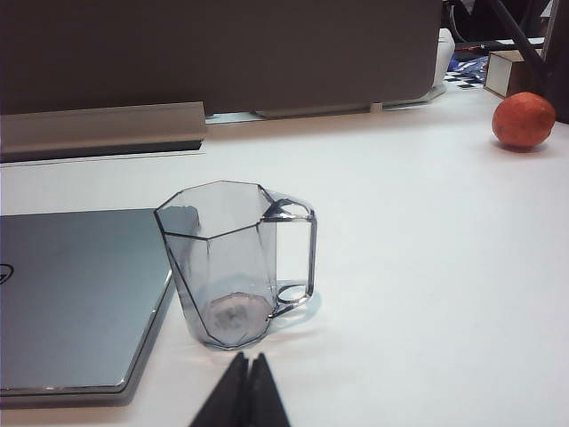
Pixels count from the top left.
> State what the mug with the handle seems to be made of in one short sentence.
It seems to be made of clear glass or transparent plastic.
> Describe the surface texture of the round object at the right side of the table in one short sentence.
Its reddish-orange surface looks slightly bumpy and mottled.
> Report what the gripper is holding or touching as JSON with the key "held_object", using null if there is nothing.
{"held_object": null}
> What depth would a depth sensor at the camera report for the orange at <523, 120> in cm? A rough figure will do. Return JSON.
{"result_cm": 55}
